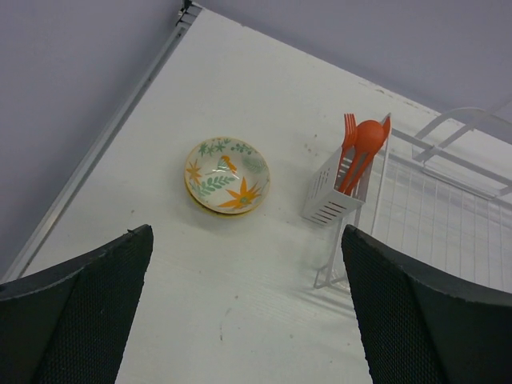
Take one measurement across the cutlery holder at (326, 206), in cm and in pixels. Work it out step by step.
Physical size ≈ 11.9 cm
Edges: (328, 225), (348, 151)
Size in the image = √((348 − 328)² + (225 − 151)²) = 77 px
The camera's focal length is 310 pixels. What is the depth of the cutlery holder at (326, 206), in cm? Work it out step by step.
Depth = focal length × physical size / size in the image = 310 × 11.9 / 77 = 47.9 cm
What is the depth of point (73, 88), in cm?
43.1
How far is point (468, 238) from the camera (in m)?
0.567
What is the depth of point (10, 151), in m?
0.363
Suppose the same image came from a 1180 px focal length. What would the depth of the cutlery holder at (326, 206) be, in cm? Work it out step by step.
Depth = focal length × physical size / size in the image = 1180 × 11.9 / 77 = 182.4 cm
